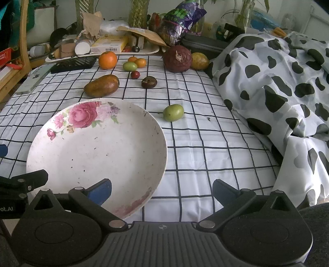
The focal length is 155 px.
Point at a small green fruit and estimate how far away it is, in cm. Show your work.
Pixel: (173, 112)
Edges: (162, 116), (183, 110)
Size in pixels = √((183 - 162)² + (116 - 110)²) = 22 px
Actual size ≈ 3.7 cm
Distance from the camera = focal length × actual size / size in pixels = 155 × 3.7 / 22 = 26.1 cm
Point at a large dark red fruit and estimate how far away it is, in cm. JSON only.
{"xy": [177, 58], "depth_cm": 33.3}
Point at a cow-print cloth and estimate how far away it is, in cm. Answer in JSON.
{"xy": [277, 86], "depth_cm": 27.9}
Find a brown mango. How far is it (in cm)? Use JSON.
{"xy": [101, 86], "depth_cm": 26.8}
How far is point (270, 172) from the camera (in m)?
0.225
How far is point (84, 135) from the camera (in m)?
0.221
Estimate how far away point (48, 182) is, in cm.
16.3
